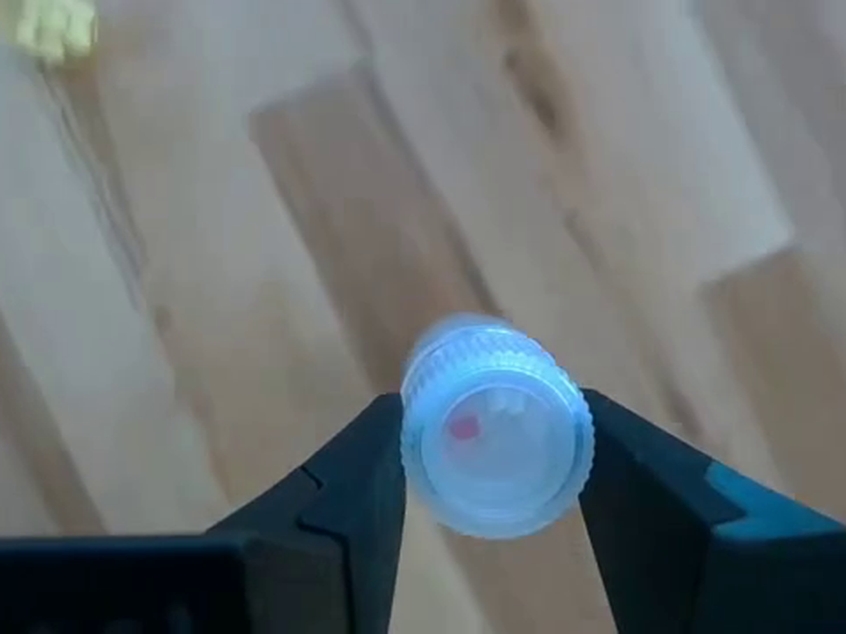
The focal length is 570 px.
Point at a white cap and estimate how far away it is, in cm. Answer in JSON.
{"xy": [496, 430], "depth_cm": 9.0}
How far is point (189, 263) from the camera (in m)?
0.165
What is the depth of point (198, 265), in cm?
16.5
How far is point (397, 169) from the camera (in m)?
0.166
